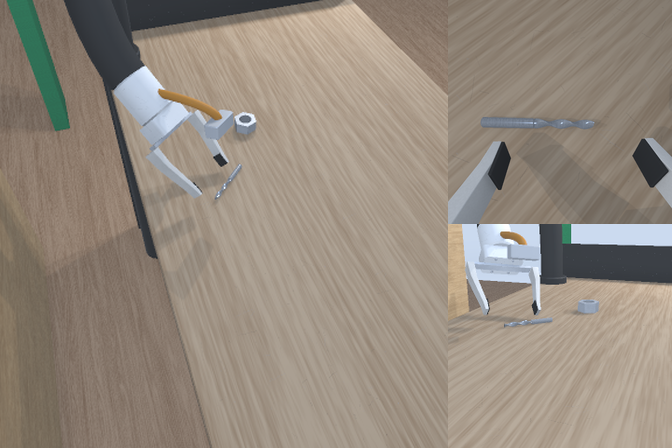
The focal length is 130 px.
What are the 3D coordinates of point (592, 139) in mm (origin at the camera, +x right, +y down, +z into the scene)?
(28, 25, 114)

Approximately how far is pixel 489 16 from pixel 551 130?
0.125m

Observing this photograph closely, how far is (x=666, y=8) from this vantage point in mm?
163

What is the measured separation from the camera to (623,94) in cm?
12.9

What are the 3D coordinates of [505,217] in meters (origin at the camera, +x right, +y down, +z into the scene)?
(-0.041, 0.079, 0.091)

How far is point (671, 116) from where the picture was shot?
131 millimetres

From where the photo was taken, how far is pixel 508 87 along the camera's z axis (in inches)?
4.49

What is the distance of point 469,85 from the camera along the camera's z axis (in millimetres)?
110

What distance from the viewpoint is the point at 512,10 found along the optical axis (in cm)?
13.3

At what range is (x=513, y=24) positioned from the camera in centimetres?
12.9

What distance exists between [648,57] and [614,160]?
0.113m

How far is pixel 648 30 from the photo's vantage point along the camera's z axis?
15.2cm

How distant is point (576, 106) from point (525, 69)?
0.189ft

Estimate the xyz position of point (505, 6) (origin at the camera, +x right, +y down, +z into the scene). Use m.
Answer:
(-0.055, -0.104, 0.133)

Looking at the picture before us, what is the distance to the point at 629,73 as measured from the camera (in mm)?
136

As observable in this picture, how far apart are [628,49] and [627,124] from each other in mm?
79
